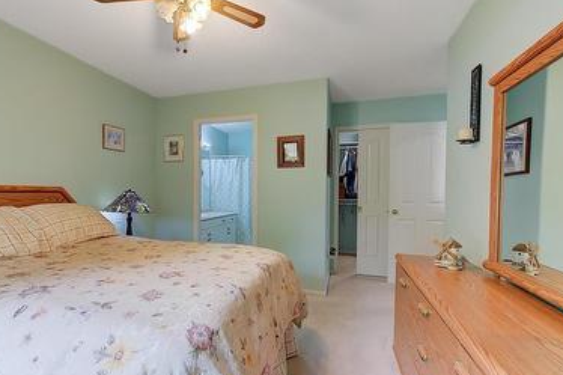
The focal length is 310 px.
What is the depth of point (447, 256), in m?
1.693
